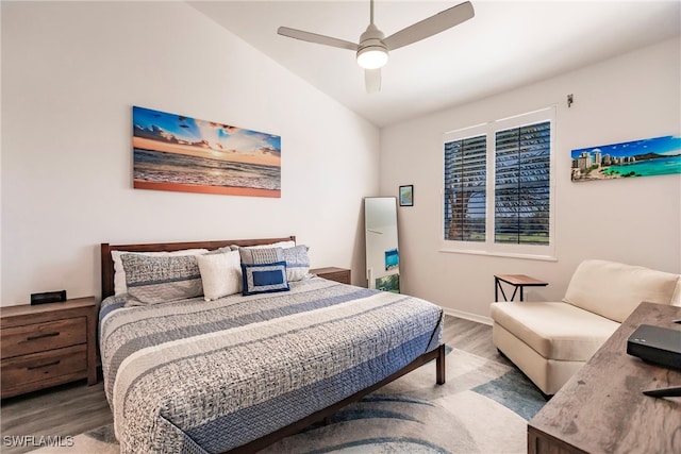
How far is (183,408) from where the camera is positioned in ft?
3.96

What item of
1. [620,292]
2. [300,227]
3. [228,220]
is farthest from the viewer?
[300,227]

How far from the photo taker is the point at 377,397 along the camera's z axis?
7.51 ft

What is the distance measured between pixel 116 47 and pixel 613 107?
4.47 meters

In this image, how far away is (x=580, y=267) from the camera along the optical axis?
296 centimetres

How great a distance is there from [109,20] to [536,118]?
419 centimetres

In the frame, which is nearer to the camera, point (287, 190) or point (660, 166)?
point (660, 166)

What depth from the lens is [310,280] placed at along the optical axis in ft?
11.0

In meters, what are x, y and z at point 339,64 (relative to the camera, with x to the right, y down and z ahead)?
(-0.01, -1.81, 3.58)

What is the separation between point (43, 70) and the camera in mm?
2510

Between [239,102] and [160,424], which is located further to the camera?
[239,102]

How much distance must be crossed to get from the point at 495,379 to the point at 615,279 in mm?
1263

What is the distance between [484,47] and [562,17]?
0.60 m

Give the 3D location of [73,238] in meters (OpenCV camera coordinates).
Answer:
(-2.19, 0.10, 2.65)

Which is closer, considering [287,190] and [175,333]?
[175,333]

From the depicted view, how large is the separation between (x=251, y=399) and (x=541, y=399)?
2.06 metres

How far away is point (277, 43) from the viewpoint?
346cm

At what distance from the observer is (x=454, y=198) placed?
425 cm

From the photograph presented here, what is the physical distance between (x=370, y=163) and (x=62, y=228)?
380cm

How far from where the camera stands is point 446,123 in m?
4.28

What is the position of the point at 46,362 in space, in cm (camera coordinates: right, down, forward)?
(-211, 97, 231)

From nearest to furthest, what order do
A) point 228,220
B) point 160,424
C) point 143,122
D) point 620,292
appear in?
point 160,424 < point 620,292 < point 143,122 < point 228,220

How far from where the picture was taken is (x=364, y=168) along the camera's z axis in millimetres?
4961
